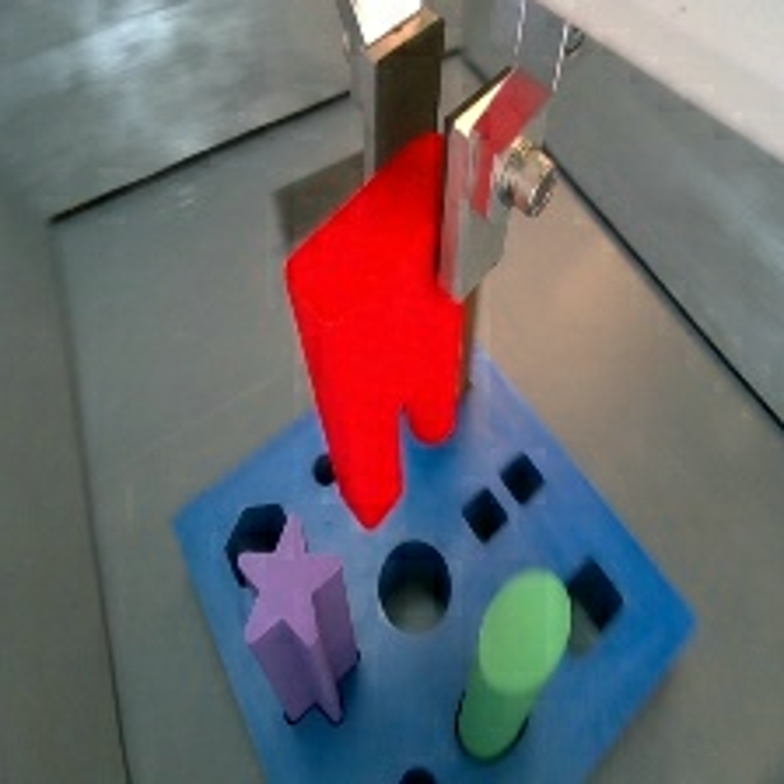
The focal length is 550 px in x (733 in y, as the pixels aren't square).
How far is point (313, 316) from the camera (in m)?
0.129
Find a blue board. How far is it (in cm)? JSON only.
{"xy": [502, 470], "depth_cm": 36.0}
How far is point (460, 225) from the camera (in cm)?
12.5
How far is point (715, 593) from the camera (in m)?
0.367
